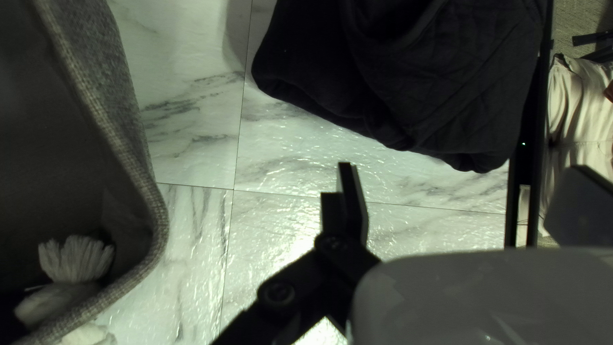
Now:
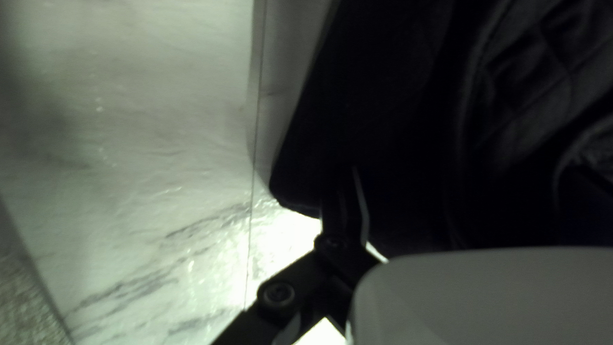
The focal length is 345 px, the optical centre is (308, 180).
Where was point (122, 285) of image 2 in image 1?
[168, 103]
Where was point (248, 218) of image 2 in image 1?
[243, 81]
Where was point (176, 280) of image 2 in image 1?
[199, 108]
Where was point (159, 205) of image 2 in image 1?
[192, 61]
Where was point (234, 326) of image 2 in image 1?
on the gripper
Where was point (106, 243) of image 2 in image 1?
[162, 77]
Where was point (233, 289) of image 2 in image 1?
[232, 123]
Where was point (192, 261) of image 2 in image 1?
[208, 99]
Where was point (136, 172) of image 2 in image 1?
[181, 40]
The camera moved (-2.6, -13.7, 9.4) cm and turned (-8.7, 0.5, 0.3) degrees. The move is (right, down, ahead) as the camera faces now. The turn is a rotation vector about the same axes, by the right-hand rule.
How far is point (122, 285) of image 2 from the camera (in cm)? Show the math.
In image 1: (168, 103)
Lens distortion: small
Without the rotation = (168, 103) rotated by (8.7, -0.5, -0.3) degrees = (157, 46)
Shift in y = 46 − 285 = -239 px
Pixels from centre = 46 − 180 = -134 px
Depth = (focal length × move down − pixels from centre × move ahead) ÷ shift = (345 × (-13.7) − (-134) × 9.4) ÷ (-239) = (-4726.5 − (-1259.6)) ÷ (-239) = -3466.9 ÷ (-239) = 14.5 cm
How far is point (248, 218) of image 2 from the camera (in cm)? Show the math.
In image 1: (243, 81)
Lens distortion: small
Without the rotation = (243, 81) rotated by (8.7, -0.5, -0.3) degrees = (235, 21)
Shift in y = 21 − 218 = -197 px
Pixels from centre = 21 − 180 = -159 px
Depth = (focal length × move down − pixels from centre × move ahead) ÷ shift = (345 × (-13.7) − (-159) × 9.4) ÷ (-197) = (-4726.5 − (-1494.6)) ÷ (-197) = -3231.9 ÷ (-197) = 16.4 cm
